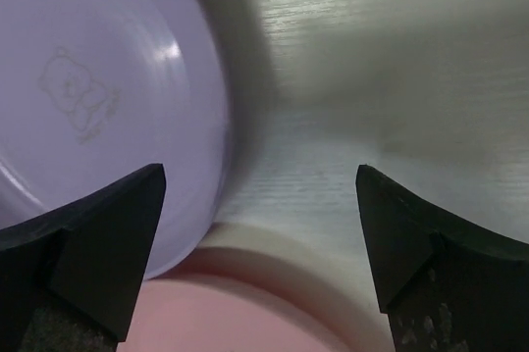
Input: how much further forward from fingertips to the faint bear drawing
Round it.
Output: approximately 2 inches
Input: Does the end effector have to travel left to line up with the faint bear drawing?
Output: yes
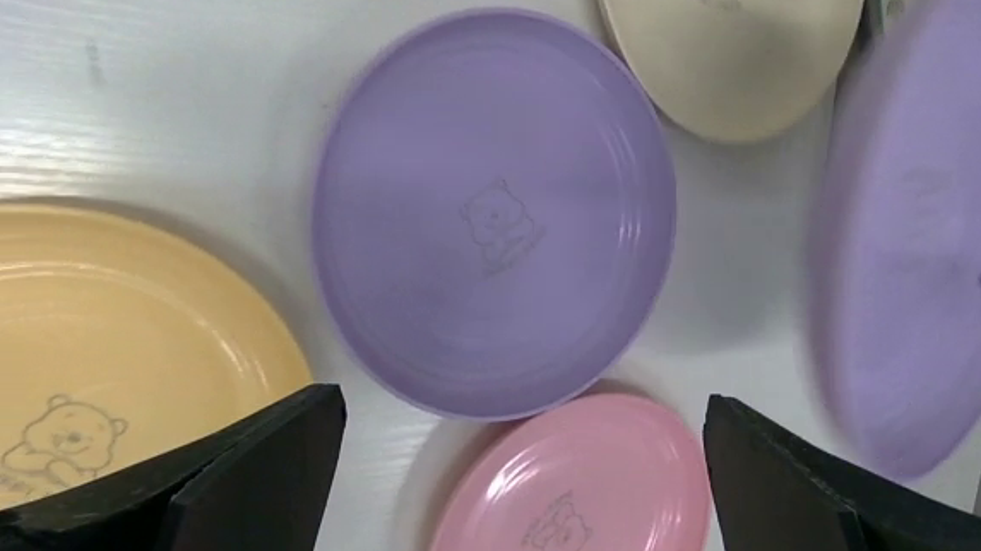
Input: how much further forward from fingertips to the faint bear drawing at [64, 447]
Round it.
Output: approximately 2 inches
Input: Does the end effector have to travel left to line up with the faint bear drawing at [64, 447]?
Output: yes
